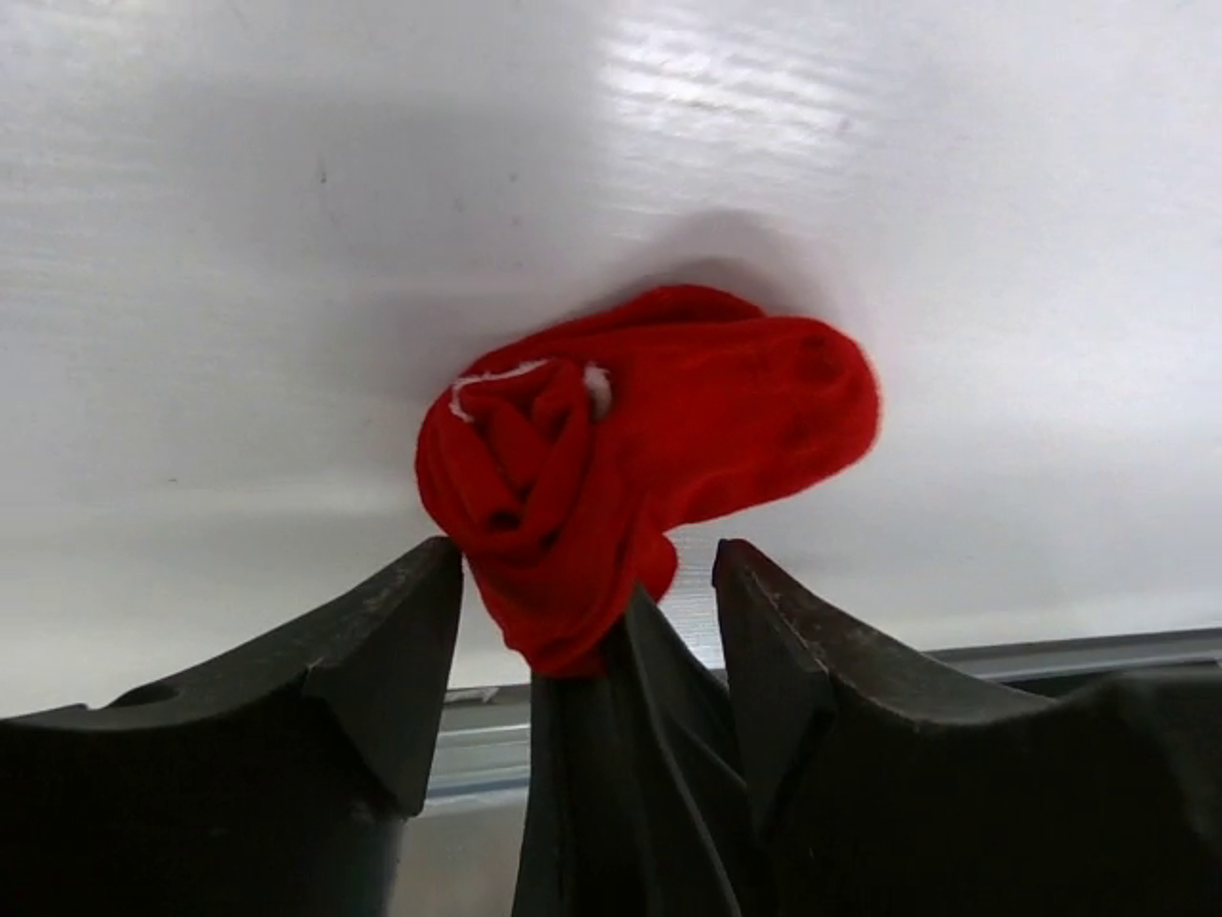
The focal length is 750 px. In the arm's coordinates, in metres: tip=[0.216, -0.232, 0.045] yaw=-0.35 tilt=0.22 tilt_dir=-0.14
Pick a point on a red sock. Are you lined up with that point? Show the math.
Red sock: pixel (642, 419)
Spot straight below the gripper: (584, 541)
Error right in the image ≈ 0.015 m
Error up in the image ≈ 0.017 m
Image right, in the arm's axes = (cos(yaw), sin(yaw)) = (cos(-0.35), sin(-0.35)) = (0.939, -0.343)
Image up, in the arm's axes = (-sin(yaw), cos(yaw)) = (0.343, 0.939)
Move = error right × image right + error up × image up = 0.015 × (0.939, -0.343) + 0.017 × (0.343, 0.939) = (0.020, 0.011) m
New position = tip + move = (0.216, -0.232) + (0.020, 0.011) = (0.236, -0.221) m
Length of the move = √(0.020² + 0.011²) = 0.023 m
Lined up (within 0.02 m)? 0.023 ≥ 0.02, so no
